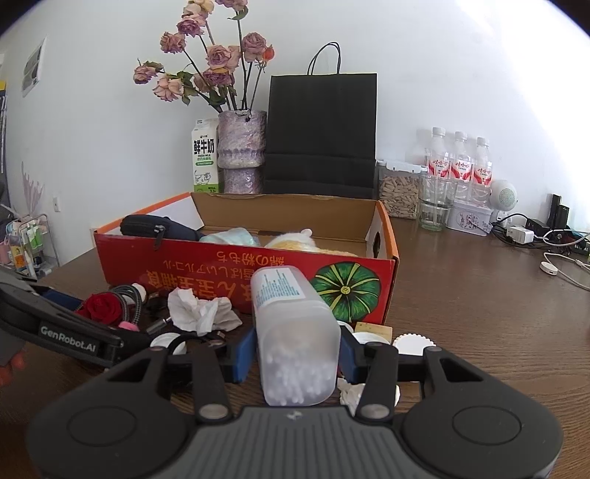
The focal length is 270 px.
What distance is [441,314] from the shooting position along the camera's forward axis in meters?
0.25

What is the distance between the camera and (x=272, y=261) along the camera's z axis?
216 millimetres

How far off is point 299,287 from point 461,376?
0.09 meters

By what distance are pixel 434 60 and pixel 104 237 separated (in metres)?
0.78

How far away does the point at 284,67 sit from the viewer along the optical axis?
590mm

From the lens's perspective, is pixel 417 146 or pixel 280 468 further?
pixel 417 146

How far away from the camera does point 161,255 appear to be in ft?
0.79

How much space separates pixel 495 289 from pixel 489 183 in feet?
1.30

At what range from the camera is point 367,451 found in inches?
1.70

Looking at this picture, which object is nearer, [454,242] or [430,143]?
[454,242]

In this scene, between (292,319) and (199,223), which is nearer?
(292,319)

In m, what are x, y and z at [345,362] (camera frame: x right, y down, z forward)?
(0.020, 0.038, 0.104)

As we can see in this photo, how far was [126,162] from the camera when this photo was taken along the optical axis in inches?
33.33

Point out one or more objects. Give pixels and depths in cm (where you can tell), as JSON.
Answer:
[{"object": "milk carton", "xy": [204, 160], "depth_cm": 66.6}, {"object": "black bag", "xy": [321, 136], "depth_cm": 55.7}, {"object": "small tan block", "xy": [372, 330]}, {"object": "frosted cotton swab container", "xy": [295, 332], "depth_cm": 11.0}]

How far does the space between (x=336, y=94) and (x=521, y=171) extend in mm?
535

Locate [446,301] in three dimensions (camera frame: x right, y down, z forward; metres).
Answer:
(0.170, 0.040, 0.273)

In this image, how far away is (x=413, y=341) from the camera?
192 millimetres

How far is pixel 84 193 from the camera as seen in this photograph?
97.8 cm
